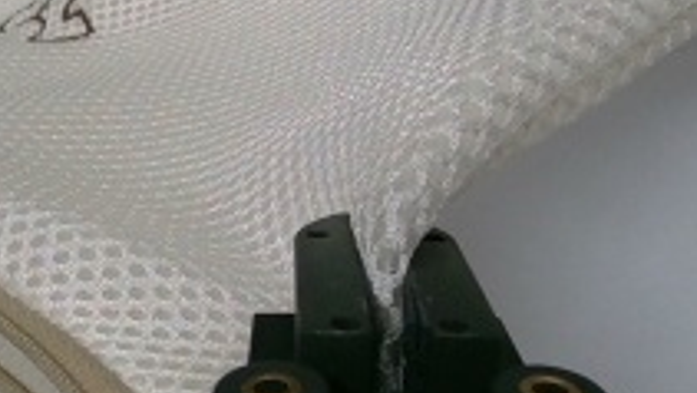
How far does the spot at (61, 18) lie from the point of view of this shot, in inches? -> About 9.5 inches
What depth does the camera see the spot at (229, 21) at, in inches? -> About 8.8 inches
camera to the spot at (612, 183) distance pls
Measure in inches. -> About 7.6 inches
